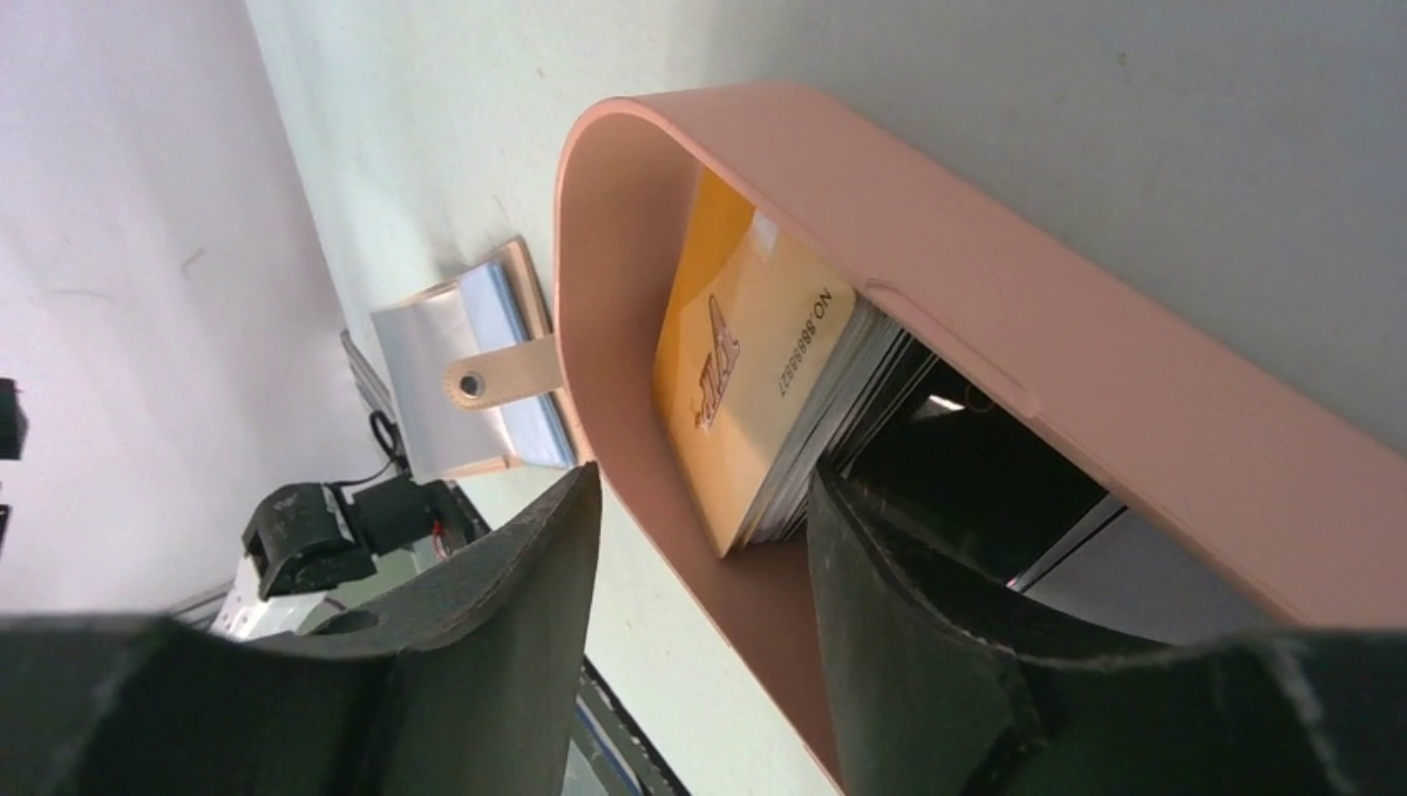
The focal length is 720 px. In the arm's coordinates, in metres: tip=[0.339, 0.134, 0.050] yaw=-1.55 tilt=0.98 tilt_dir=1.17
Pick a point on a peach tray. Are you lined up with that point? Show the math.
Peach tray: pixel (1238, 465)
Spot straight below the gripper: (730, 466)
Gap right in the image ≈ 0.082 m
Gap up in the image ≈ 0.048 m
Image right, in the arm's axes = (cos(yaw), sin(yaw)) = (cos(-1.55), sin(-1.55)) = (0.021, -1.000)
Image up, in the arm's axes = (-sin(yaw), cos(yaw)) = (1.000, 0.021)
Move = gap right × image right + gap up × image up = 0.082 × (0.021, -1.000) + 0.048 × (1.000, 0.021) = (0.050, -0.081) m
Target = tip + move = (0.339, 0.134) + (0.050, -0.081) = (0.389, 0.053) m
Length of the move = √(0.050² + (-0.081)²) = 0.095 m
Lined up (within 0.02 m)? 0.095 ≥ 0.02, so no
